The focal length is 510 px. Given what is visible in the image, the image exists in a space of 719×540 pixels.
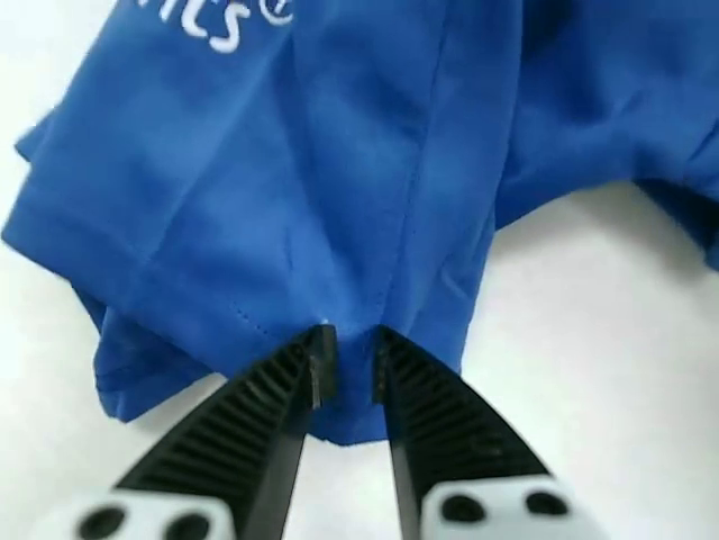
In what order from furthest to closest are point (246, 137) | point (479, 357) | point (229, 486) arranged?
point (479, 357) → point (246, 137) → point (229, 486)

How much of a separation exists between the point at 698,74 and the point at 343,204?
101mm

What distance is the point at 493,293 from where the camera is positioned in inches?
6.32

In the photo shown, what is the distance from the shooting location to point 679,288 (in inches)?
5.95

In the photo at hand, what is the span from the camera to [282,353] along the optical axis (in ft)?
0.39

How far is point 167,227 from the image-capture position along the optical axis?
0.13 meters

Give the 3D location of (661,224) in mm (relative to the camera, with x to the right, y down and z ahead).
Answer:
(89, -13, 150)

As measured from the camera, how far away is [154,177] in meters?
0.13

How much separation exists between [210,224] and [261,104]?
0.03 metres

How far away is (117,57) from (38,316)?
11.0cm

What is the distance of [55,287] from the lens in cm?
18.8

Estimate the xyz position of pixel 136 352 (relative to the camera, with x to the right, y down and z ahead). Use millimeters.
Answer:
(-69, 26, 159)

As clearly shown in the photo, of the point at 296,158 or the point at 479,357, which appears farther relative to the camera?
the point at 479,357

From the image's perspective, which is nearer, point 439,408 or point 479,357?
point 439,408

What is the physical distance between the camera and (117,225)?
134mm

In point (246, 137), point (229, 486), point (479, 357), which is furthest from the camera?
point (479, 357)

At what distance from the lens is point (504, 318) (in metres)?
0.16

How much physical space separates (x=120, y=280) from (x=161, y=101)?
0.159ft

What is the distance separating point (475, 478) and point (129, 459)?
16.0cm

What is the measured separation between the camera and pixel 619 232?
0.498 ft

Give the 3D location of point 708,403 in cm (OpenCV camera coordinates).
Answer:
(10.7, 4.0, 15.5)

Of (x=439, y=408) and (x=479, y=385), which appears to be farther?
(x=479, y=385)

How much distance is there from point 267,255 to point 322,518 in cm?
10.6
